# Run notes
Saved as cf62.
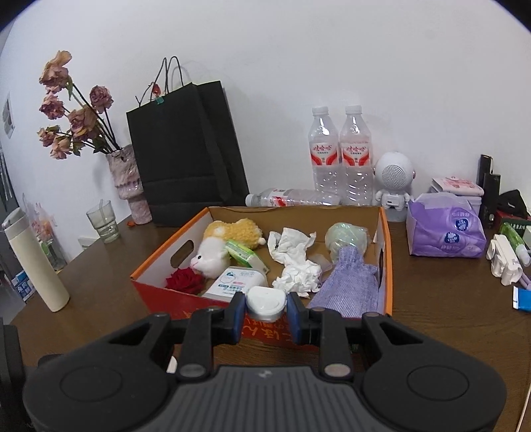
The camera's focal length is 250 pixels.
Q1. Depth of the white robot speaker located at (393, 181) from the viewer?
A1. 0.41 m

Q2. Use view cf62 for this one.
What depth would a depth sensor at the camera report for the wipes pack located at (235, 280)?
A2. 0.31 m

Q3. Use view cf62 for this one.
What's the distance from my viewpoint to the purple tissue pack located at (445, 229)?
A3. 0.30 m

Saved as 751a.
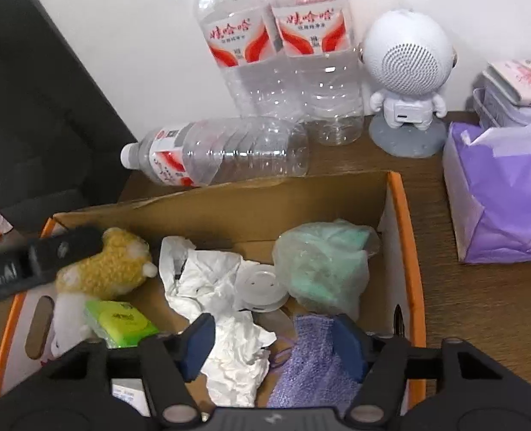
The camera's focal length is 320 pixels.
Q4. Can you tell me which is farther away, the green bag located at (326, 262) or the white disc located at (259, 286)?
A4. The white disc

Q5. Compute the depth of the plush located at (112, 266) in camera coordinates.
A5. 0.25 m

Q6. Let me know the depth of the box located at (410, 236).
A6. 0.16 m

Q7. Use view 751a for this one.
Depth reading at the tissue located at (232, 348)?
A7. 0.19 m

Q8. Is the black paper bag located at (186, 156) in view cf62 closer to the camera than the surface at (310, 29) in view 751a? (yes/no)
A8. No

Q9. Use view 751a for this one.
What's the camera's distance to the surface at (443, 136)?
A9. 0.28 m

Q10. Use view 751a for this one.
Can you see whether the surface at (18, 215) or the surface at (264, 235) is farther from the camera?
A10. The surface at (18, 215)

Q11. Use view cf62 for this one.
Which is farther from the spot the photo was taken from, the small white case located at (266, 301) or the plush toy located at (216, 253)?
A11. The plush toy

